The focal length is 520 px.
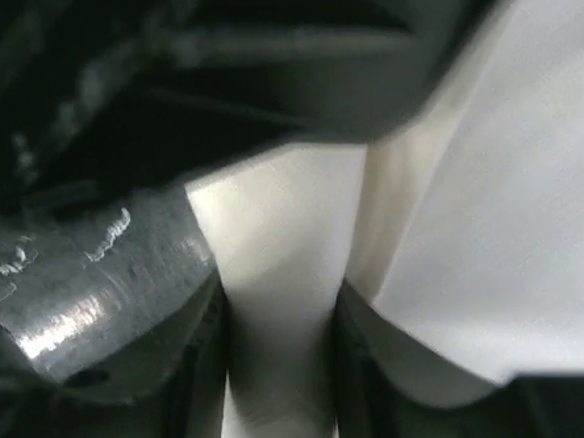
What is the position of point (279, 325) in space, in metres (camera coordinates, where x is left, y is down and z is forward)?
(0.003, 0.025, 0.121)

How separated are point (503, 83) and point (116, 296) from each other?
132 mm

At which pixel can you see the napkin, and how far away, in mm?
(568, 180), 133 mm

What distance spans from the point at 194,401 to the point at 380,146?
0.080m

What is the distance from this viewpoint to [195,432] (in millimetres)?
77

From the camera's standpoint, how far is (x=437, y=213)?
0.142 m

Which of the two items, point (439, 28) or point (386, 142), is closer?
point (439, 28)

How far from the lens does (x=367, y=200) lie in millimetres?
136

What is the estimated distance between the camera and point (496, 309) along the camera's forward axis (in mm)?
149

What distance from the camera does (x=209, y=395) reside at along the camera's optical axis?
0.090 meters

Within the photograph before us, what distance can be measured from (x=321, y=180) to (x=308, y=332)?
3.6 cm

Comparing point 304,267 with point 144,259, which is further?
point 144,259

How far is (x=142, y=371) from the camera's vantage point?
69 millimetres

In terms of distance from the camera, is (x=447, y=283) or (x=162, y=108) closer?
(x=162, y=108)

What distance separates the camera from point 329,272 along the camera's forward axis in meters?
0.122

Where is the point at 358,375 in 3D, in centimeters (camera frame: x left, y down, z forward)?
(-1.0, 2.3, 7.8)

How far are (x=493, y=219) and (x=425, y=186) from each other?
2.1 centimetres

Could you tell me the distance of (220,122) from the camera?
61mm
